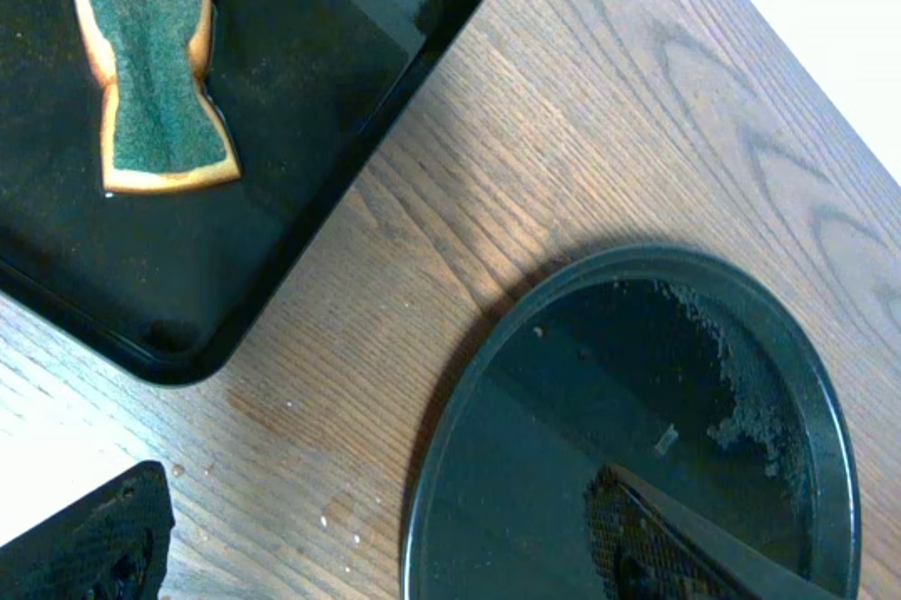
From the lens, the rectangular black tray at pixel column 149, row 273 is about two hundred forty-five millimetres away.
Relative to the gripper, the rectangular black tray at pixel column 149, row 273 is on the left.
